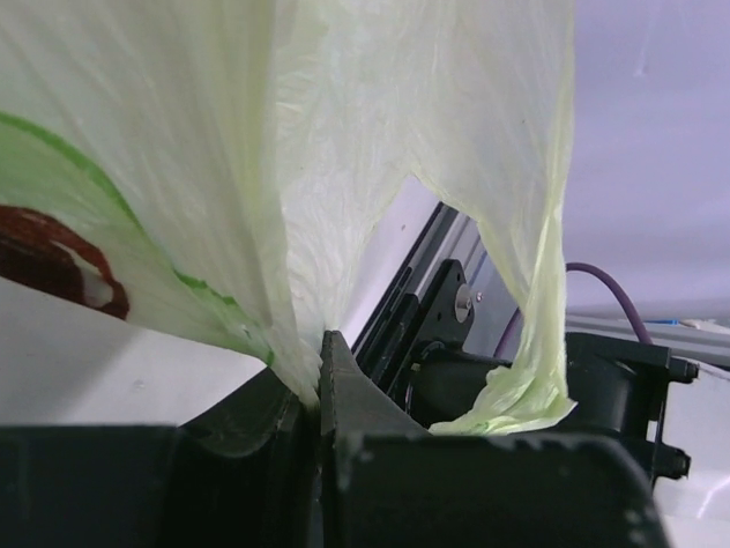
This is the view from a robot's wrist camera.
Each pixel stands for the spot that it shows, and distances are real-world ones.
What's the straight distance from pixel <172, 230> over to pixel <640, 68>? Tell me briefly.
Pixel <172, 230> and pixel <640, 68> sit about 440mm from each other.
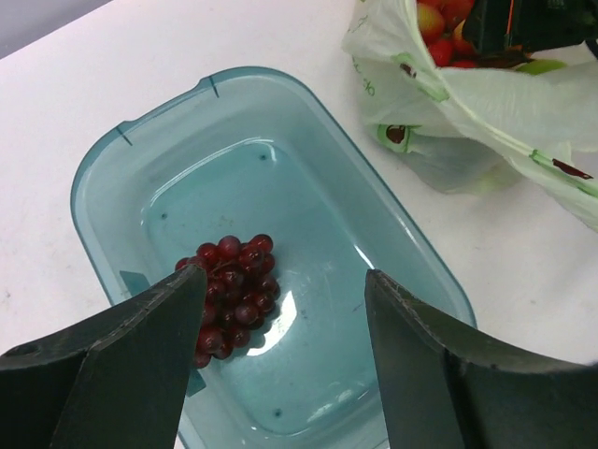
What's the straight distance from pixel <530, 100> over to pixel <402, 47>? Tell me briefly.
Pixel <530, 100> and pixel <402, 47> sit about 101mm from each other.
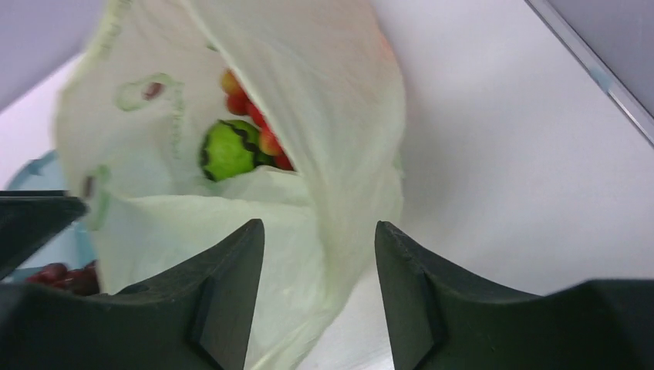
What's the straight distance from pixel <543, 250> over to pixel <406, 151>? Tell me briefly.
Pixel <543, 250> and pixel <406, 151> sit about 156mm from each other.
